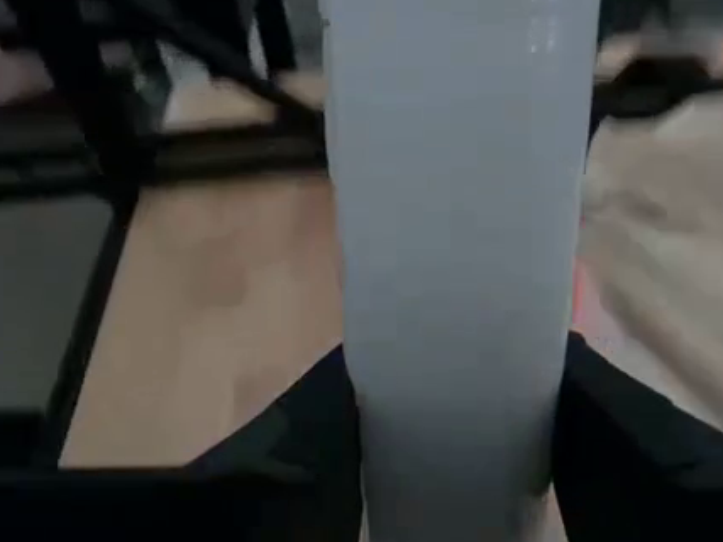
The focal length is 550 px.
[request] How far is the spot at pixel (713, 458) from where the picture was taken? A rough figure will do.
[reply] About 6 cm
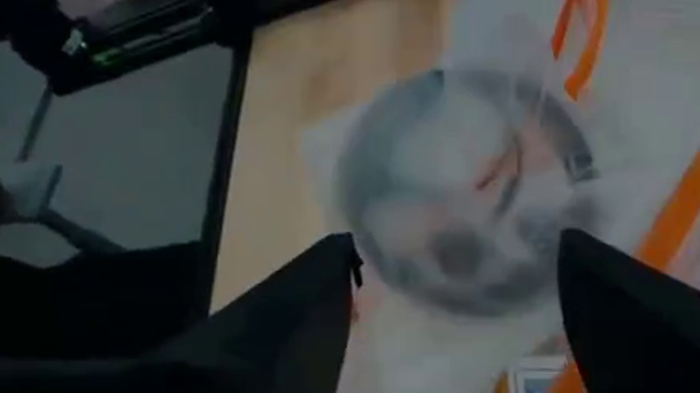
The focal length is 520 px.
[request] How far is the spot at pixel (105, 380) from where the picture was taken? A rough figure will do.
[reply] About 4 cm
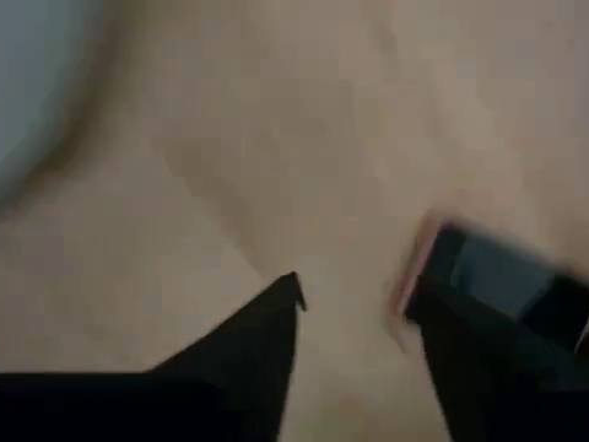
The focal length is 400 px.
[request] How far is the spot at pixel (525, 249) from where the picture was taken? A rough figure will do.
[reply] About 27 cm
